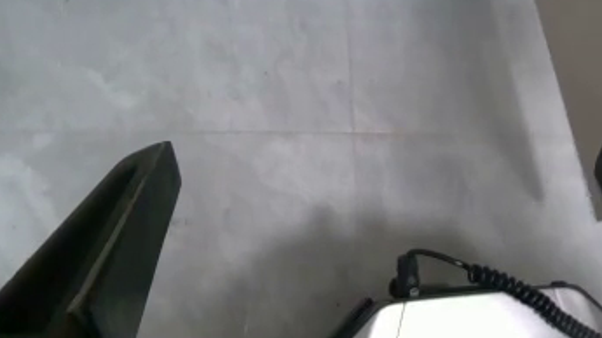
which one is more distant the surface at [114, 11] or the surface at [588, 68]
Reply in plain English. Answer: Of the surface at [114, 11] and the surface at [588, 68], the more remote from the camera is the surface at [114, 11].
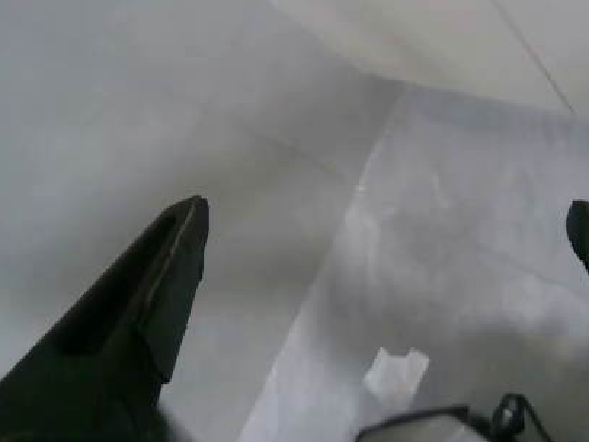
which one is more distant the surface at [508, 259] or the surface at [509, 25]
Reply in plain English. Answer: Of the surface at [508, 259] and the surface at [509, 25], the more remote from the camera is the surface at [508, 259].
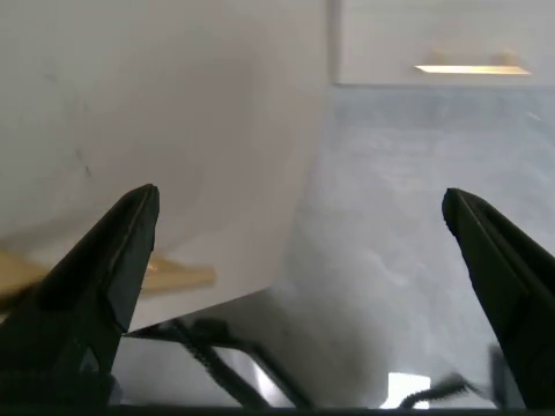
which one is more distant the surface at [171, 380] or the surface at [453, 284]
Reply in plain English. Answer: Of the surface at [171, 380] and the surface at [453, 284], the more remote from the camera is the surface at [453, 284].
